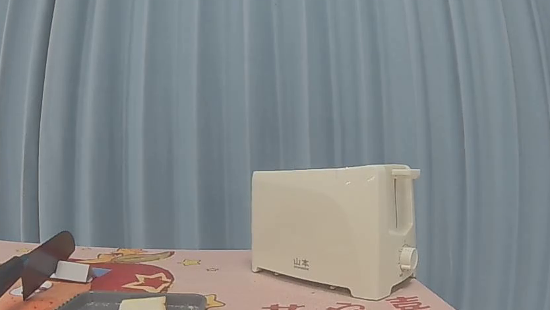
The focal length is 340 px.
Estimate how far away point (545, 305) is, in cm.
110.2
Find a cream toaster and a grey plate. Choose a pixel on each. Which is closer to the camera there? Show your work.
Cream toaster: pixel (332, 228), depth ≈ 42.2 cm
Grey plate: pixel (187, 309), depth ≈ 36.4 cm
Compare the depths: 36.4 < 42.2
Closer: grey plate
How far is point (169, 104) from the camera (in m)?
1.220
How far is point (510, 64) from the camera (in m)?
1.159
